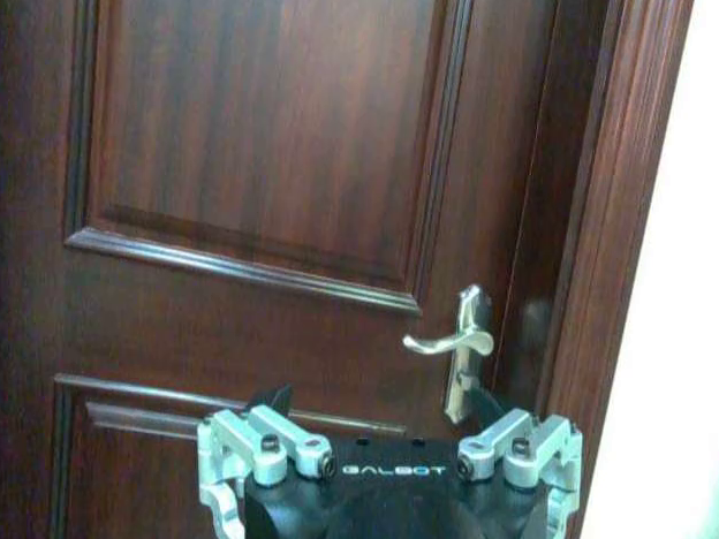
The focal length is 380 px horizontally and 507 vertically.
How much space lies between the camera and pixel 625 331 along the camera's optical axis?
1.432 ft

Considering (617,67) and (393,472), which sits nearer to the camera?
(393,472)

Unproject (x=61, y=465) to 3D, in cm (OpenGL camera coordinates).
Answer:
(-36.8, -18.2, -46.2)

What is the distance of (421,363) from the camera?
1.690ft

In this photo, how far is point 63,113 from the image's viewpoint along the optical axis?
40.9 centimetres

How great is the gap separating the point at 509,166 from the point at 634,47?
15.5 centimetres

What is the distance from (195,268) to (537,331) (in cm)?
41.6

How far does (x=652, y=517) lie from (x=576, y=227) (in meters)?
0.31

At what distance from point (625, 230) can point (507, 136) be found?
0.16 meters

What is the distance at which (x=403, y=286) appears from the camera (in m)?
0.50

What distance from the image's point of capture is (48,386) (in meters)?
0.45

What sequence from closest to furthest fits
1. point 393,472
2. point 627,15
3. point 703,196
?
point 393,472 → point 627,15 → point 703,196

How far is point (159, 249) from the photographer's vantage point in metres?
0.45

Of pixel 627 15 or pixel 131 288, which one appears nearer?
pixel 627 15

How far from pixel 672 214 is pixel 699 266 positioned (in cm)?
6.1

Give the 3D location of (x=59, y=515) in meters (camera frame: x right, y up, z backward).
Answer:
(-0.375, -0.231, -0.468)

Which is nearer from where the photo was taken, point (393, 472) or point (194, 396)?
point (393, 472)

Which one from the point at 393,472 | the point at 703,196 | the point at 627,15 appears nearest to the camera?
the point at 393,472

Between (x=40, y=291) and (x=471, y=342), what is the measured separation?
516mm

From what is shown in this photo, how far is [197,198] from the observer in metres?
0.45

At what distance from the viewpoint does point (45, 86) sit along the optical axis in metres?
0.40

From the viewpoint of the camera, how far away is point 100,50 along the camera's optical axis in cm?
41.0

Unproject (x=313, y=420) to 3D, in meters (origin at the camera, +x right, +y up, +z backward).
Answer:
(-0.063, -0.154, -0.507)
